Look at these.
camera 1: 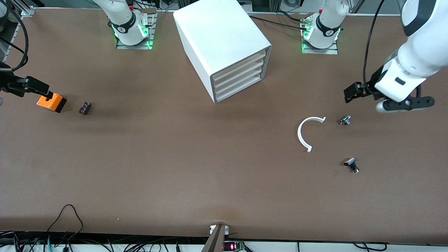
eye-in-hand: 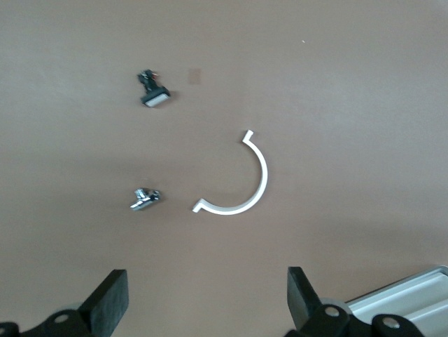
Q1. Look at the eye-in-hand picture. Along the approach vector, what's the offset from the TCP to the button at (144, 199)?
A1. approximately 38.1 cm

